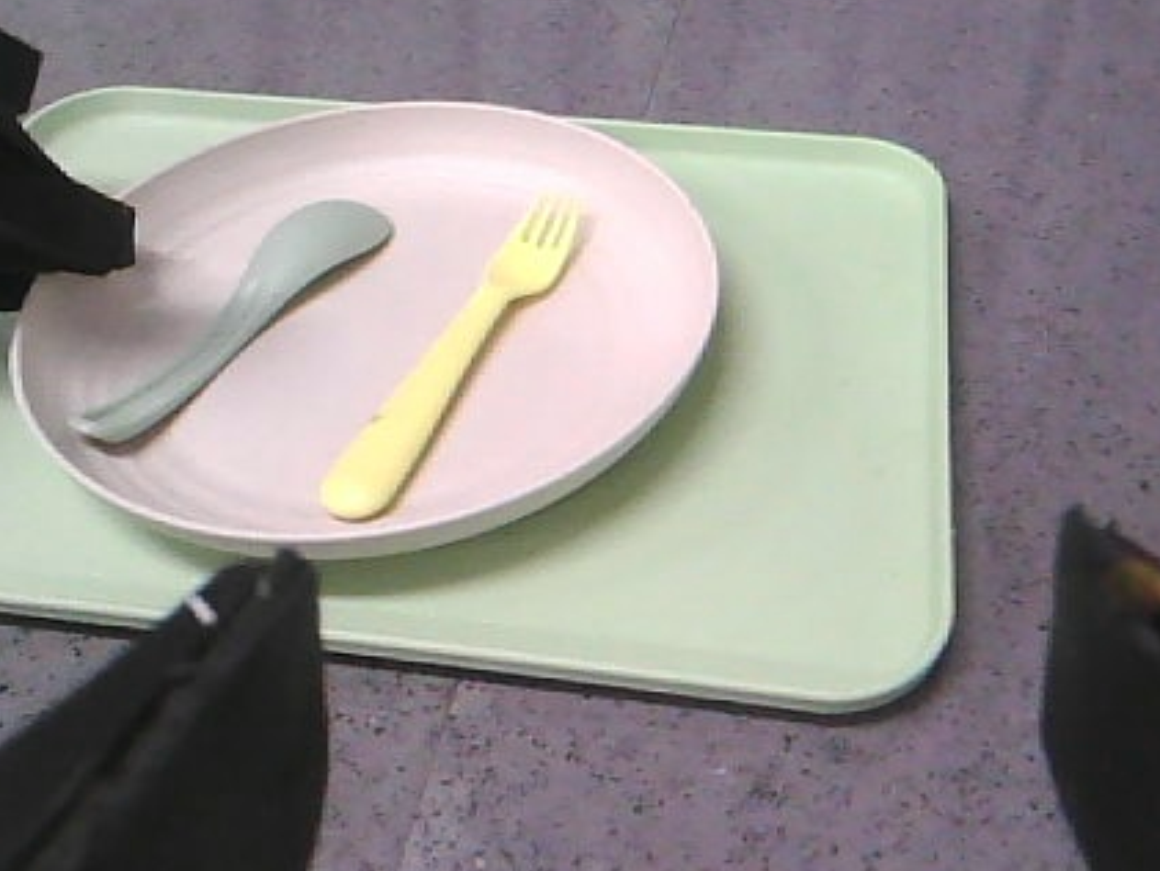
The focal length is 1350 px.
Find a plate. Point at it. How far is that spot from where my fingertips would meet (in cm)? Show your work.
Where the fingertips would meet: pixel (684, 649), depth: about 11.7 cm
Plate: pixel (588, 362), depth: about 45.7 cm
Forward = object depth - fingertip depth = 45.7 - 11.7 = 34.0 cm
Right of the fingertips: about -2.4 cm
Down from the fingertips: about -0.3 cm
Total distance = sqrt(forward^2 + right^2 + down^2) = sqrt(34.0^2 + (-2.4)^2 + (-0.3)^2) = 34.1 cm
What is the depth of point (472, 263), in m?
0.502
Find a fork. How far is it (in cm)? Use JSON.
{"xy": [378, 458], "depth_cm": 41.3}
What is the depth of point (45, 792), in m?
0.078
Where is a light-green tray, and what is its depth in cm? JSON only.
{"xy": [759, 558], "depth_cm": 38.9}
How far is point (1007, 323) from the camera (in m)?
0.475
